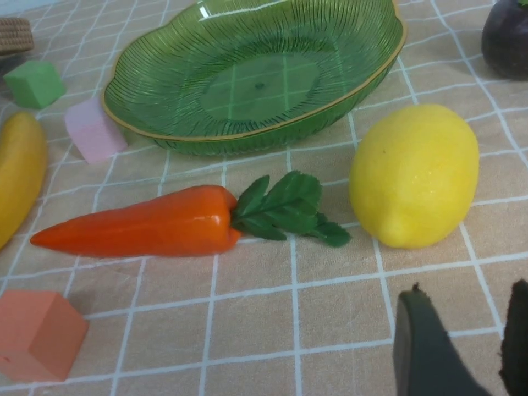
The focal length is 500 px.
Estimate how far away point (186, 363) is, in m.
0.261
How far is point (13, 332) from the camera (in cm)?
25.4
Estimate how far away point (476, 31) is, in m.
0.427
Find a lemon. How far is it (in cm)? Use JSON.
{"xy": [413, 174], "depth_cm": 23.6}
